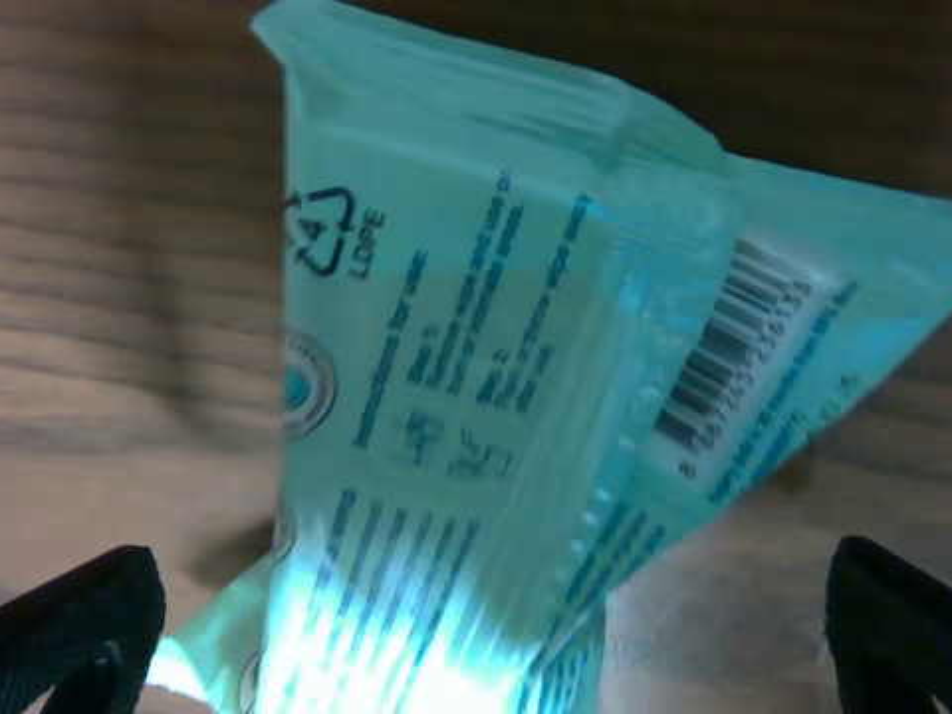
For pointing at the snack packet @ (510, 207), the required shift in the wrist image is up.
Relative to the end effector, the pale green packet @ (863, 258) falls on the right.
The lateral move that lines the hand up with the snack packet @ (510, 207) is 6 millimetres right.
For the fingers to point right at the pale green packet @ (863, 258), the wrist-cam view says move up.
